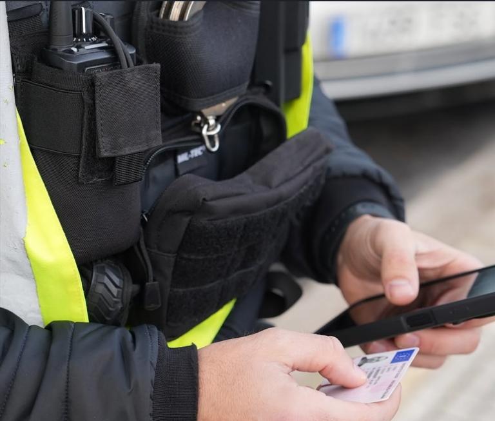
Query: Determine the physical width of the jacket cuff at 334,213.
Result: 8.9 cm
Query: How long is the black pouch at 225,231 in actual size?
Result: 19.1 cm
Query: Which of these two is further from the camera: the black pouch at 225,231, the jacket cuff at 334,213?
Result: The jacket cuff
